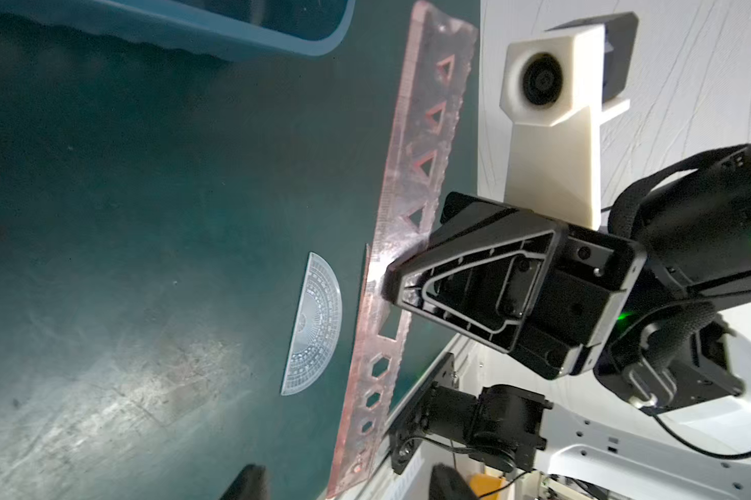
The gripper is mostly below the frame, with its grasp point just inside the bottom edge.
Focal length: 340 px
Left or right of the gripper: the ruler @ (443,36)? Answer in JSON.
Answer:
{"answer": "right"}
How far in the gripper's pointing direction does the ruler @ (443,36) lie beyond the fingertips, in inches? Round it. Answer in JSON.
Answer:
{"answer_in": 3}
